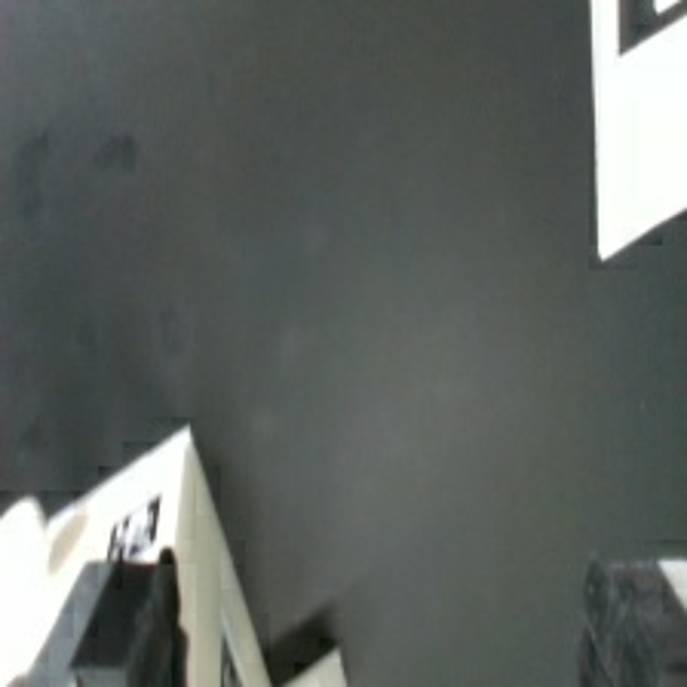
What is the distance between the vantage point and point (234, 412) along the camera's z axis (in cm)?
20.8

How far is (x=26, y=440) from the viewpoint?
0.19 metres

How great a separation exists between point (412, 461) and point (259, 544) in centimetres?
7.6

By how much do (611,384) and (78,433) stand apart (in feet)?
0.81

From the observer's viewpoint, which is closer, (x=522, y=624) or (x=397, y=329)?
(x=397, y=329)

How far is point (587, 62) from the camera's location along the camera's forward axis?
0.20 metres

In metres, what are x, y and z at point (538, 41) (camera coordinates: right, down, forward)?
(0.077, -0.068, 0.197)

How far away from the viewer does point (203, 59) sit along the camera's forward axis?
0.17m

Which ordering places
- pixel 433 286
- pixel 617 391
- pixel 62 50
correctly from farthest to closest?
pixel 617 391 > pixel 433 286 > pixel 62 50

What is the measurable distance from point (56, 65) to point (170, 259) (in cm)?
5.1

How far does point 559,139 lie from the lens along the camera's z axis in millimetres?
209

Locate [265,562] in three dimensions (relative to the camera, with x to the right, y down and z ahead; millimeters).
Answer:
(-39, 60, 230)

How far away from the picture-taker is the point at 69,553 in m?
0.18

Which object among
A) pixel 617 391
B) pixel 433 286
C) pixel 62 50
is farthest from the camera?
pixel 617 391

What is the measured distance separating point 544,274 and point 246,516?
150 mm

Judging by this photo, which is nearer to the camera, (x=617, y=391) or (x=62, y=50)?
(x=62, y=50)

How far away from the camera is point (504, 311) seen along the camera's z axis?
22.4 centimetres

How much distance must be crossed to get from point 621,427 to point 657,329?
3.3cm

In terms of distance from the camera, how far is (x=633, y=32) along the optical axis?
20.3cm

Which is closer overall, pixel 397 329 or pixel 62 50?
pixel 62 50

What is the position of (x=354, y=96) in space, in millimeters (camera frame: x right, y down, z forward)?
(2, -53, 187)

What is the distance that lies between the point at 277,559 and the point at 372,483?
0.05 metres

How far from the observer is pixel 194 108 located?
0.18m
